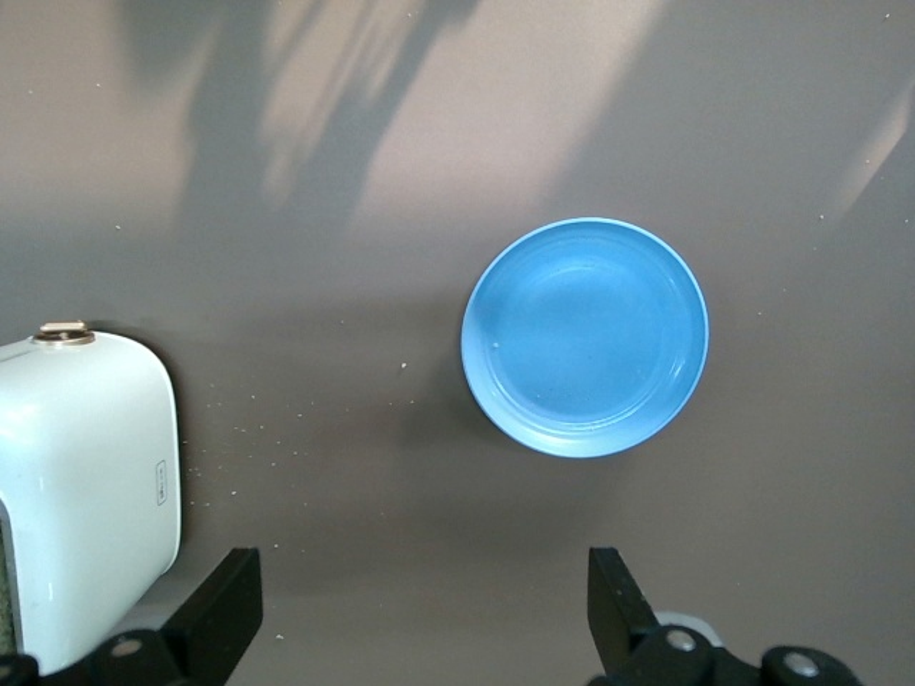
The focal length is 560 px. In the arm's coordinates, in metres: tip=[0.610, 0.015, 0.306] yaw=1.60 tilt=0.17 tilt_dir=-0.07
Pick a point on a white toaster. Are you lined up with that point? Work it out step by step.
White toaster: pixel (90, 499)
Going straight down, the gripper lands at: (455, 326)
Offset right in the image ≈ -0.240 m
Offset up in the image ≈ -0.082 m
Image right, in the arm's axes = (cos(yaw), sin(yaw)) = (cos(1.60), sin(1.60)) = (-0.029, 1.000)
Image up, in the arm's axes = (-sin(yaw), cos(yaw)) = (-1.000, -0.029)
Move = offset right * image right + offset up * image up = -0.240 * (-0.029, 1.000) + (-0.082) * (-1.000, -0.029) = (0.089, -0.238) m
Goal = tip + move = (0.610, 0.015) + (0.089, -0.238) = (0.699, -0.223) m
Length of the move = sqrt(0.089^2 + (-0.238)^2) = 0.254 m
Lined up (within 0.02 m)? 0.254 >= 0.02, so no
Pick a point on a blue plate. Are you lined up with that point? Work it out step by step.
Blue plate: pixel (586, 329)
Going straight down, the gripper lands at: (455, 326)
Offset right in the image ≈ 0.110 m
Offset up in the image ≈ -0.003 m
Image right, in the arm's axes = (cos(yaw), sin(yaw)) = (cos(1.60), sin(1.60)) = (-0.029, 1.000)
Image up, in the arm's axes = (-sin(yaw), cos(yaw)) = (-1.000, -0.029)
Move = offset right * image right + offset up * image up = 0.110 * (-0.029, 1.000) + (-0.003) * (-1.000, -0.029) = (0.000, 0.110) m
Goal = tip + move = (0.610, 0.015) + (0.000, 0.110) = (0.610, 0.125) m
Length of the move = sqrt(0.000^2 + 0.110^2) = 0.110 m
Lined up (within 0.02 m)? 0.110 >= 0.02, so no
